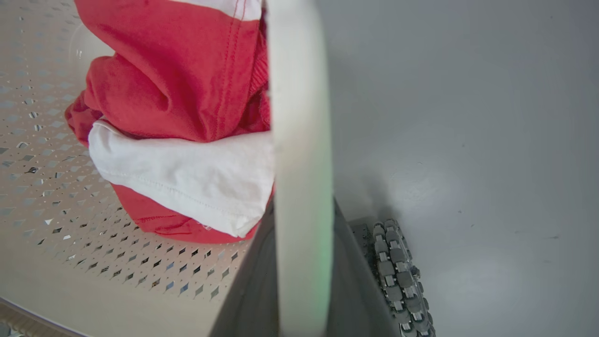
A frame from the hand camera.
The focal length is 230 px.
how far away is pixel (153, 180) from pixel (163, 122)
(Unit: metres) Number only.
Answer:
0.04
Along the viewing direction, how far away is pixel (163, 122)? (Unit: metres) Number only.
Answer:
0.16
Find the distance between pixel (185, 76) and the camera. (Unit: metres) Number only.
Answer:
0.16
Is the gap between the camera and pixel (153, 180) smaller than 0.09 m? (yes/no)
Answer:
no
